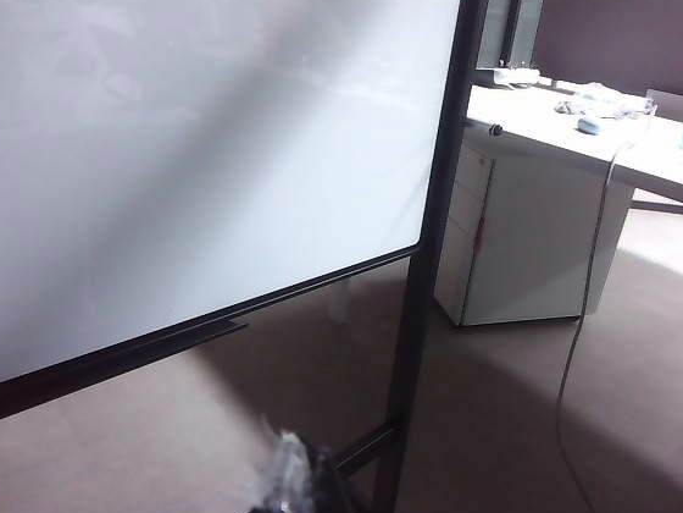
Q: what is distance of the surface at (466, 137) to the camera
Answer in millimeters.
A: 1694 millimeters.
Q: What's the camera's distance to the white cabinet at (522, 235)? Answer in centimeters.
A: About 177.6 centimeters from the camera.
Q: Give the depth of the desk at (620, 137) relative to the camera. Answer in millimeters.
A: That's 1160 millimeters.
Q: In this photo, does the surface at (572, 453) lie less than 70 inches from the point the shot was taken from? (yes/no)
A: yes
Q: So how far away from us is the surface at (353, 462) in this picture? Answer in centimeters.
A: Depth: 89.9 centimeters.
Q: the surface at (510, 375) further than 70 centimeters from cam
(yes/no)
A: yes
